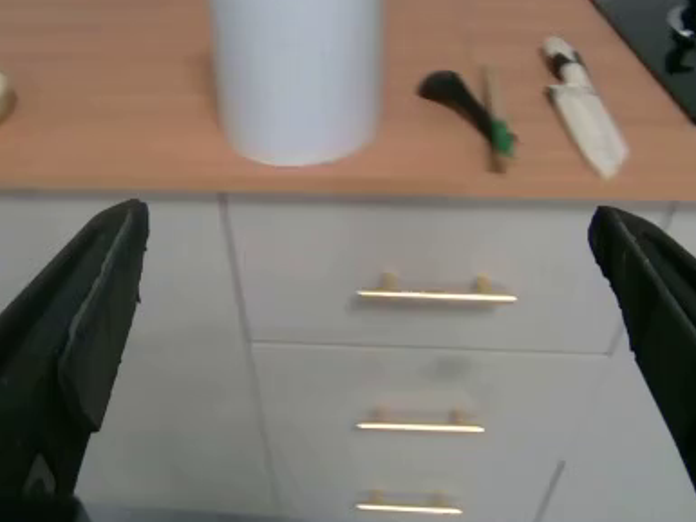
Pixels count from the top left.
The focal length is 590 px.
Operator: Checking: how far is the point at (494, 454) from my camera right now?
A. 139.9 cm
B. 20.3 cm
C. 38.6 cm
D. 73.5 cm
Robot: D
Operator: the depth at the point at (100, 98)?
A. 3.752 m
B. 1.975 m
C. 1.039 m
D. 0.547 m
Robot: D
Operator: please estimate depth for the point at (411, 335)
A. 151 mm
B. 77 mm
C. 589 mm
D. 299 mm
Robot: C
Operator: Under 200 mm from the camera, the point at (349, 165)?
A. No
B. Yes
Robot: A
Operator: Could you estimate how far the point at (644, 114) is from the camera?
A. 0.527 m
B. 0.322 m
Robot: A
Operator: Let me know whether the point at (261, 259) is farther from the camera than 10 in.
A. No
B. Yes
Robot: B
